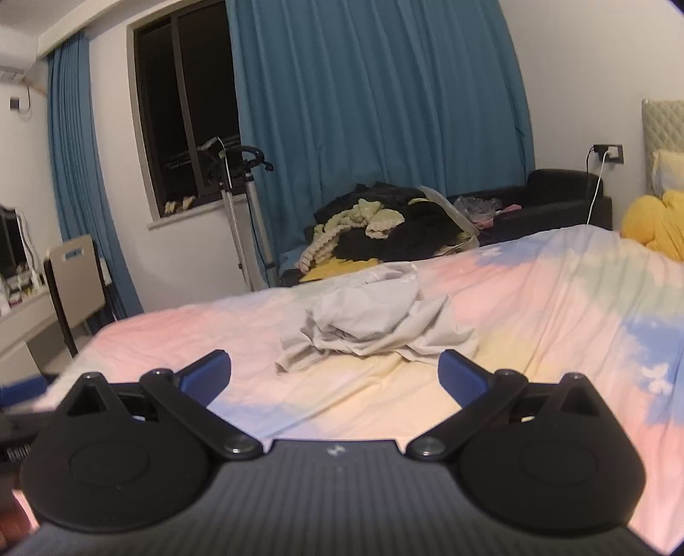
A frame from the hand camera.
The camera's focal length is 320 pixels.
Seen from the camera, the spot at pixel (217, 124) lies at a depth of 1.63 meters.
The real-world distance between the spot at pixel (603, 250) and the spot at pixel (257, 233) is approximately 1.29 meters.
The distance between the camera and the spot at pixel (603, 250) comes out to 0.55 meters.
